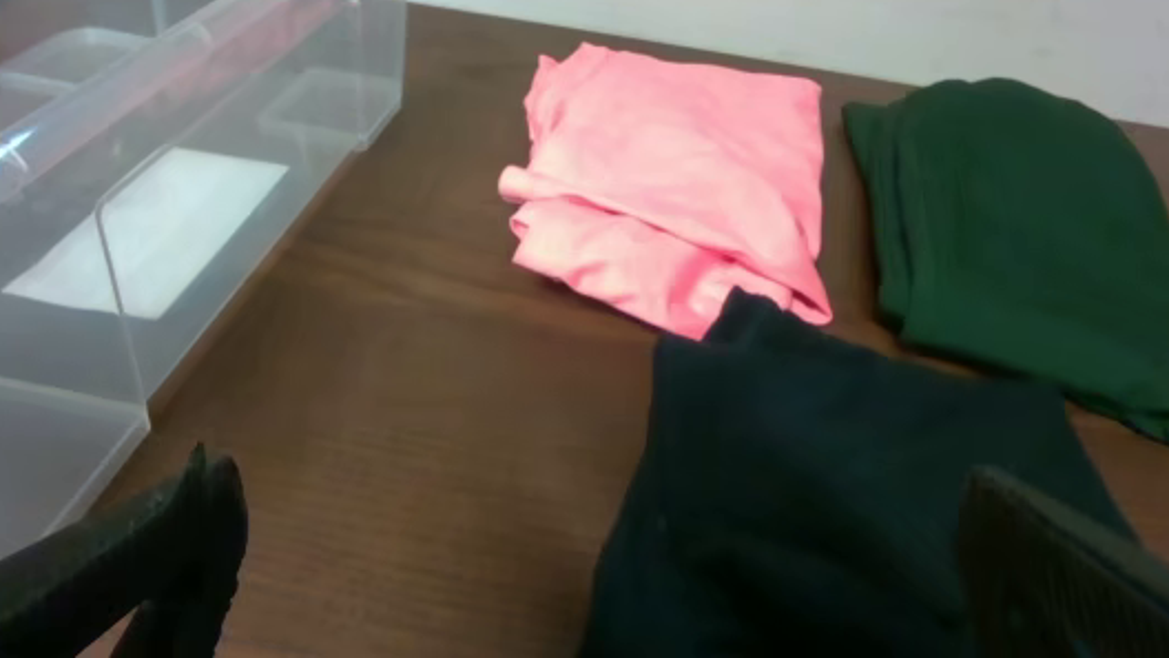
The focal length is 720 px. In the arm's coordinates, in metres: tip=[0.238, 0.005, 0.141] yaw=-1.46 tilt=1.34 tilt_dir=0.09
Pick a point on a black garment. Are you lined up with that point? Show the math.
Black garment: pixel (778, 557)
Going straight down, the gripper lands: below the picture
Offset right in the picture ≈ 0.065 m
Offset up in the picture ≈ 0.065 m
Picture right, in the arm's axes = (cos(yaw), sin(yaw)) = (cos(-1.46), sin(-1.46)) = (0.111, -0.994)
Picture up, in the arm's axes = (-sin(yaw), cos(yaw)) = (0.994, 0.111)
Move = offset right × picture right + offset up × picture up = 0.065 × (0.111, -0.994) + 0.065 × (0.994, 0.111) = (0.072, -0.057) m
Goal = tip + move = (0.238, 0.005) + (0.072, -0.057) = (0.310, -0.052) m
Length of the move = √(0.072² + (-0.057)²) = 0.092 m
Lined up (within 0.02 m)? 0.092 ≥ 0.02, so no
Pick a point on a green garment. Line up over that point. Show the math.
Green garment: pixel (1035, 271)
Going straight down, the gripper lands: below the picture
Offset right in the picture ≈ 0.215 m
Offset up in the picture ≈ 0.212 m
Picture right, in the arm's axes = (cos(yaw), sin(yaw)) = (cos(-1.46), sin(-1.46)) = (0.111, -0.994)
Picture up, in the arm's axes = (-sin(yaw), cos(yaw)) = (0.994, 0.111)
Move = offset right × picture right + offset up × picture up = 0.215 × (0.111, -0.994) + 0.212 × (0.994, 0.111) = (0.235, -0.190) m
Goal = tip + move = (0.238, 0.005) + (0.235, -0.190) = (0.473, -0.185) m
Length of the move = √(0.235² + (-0.190)²) = 0.302 m
Already lined up (within 0.02 m)? 0.302 ≥ 0.02, so no
